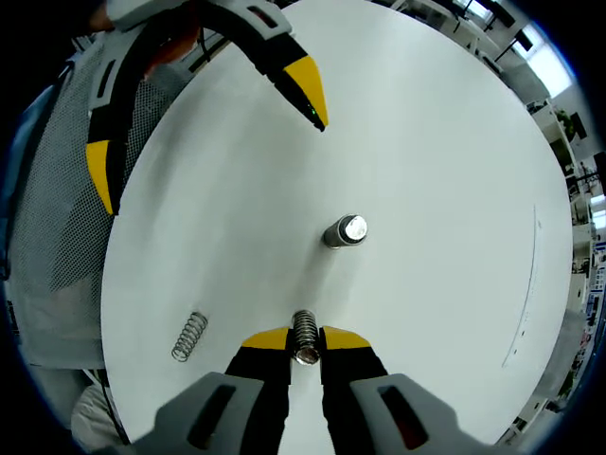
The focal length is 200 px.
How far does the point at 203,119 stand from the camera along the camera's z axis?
159 millimetres

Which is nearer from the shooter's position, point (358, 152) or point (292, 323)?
point (292, 323)

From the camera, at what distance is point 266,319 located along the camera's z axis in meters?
0.144

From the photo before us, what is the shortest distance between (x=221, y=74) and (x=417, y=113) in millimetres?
235

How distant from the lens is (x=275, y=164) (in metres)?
0.157

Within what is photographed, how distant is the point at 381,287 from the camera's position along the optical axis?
0.151 meters

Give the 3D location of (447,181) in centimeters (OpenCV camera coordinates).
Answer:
(14.5, -5.6, 16.5)

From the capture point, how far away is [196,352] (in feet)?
0.451

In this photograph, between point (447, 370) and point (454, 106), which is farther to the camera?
point (454, 106)

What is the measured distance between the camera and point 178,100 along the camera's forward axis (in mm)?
161

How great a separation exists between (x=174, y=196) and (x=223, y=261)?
77 mm

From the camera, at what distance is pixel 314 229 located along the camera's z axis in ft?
0.503

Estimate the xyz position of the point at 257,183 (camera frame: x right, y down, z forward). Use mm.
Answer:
(-40, -42, 155)

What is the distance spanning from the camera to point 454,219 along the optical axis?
161 mm

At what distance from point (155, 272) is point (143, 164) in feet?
0.380

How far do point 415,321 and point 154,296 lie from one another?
23.9 cm

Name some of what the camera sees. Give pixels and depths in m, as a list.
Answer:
- held silver coil spring [305,323]: 0.119 m
